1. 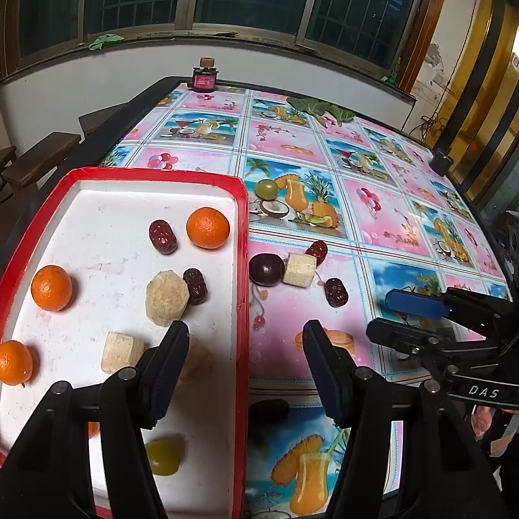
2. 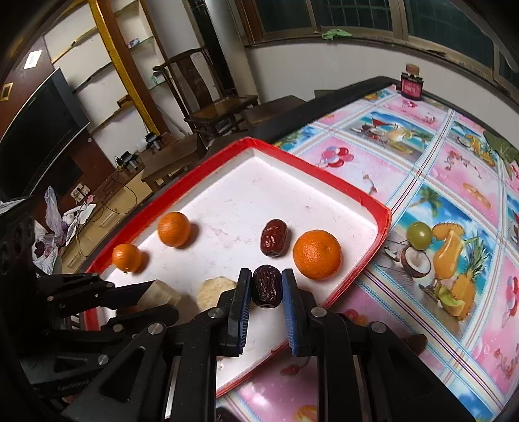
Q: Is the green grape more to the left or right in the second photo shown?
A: right
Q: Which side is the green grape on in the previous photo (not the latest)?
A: left
